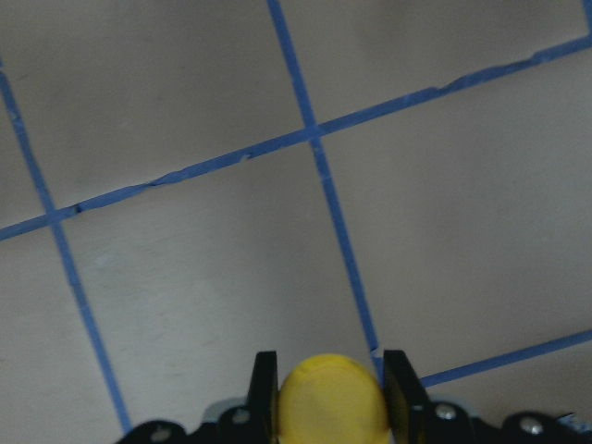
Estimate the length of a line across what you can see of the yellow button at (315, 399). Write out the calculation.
True span: about 3.5 cm
Edge pixels: (279, 399), (383, 399)
Span in pixels = 383 - 279 = 104 px
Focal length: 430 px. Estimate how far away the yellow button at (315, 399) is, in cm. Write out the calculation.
Distance = focal length * true span / span in pixels = 430 * 3.5 / 104 = 14.5 cm
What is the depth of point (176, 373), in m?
0.394
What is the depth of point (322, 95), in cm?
35.7
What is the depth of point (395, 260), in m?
0.373
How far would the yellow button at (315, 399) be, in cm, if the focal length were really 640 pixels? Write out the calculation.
Distance = focal length * true span / span in pixels = 640 * 3.5 / 104 = 21.5 cm
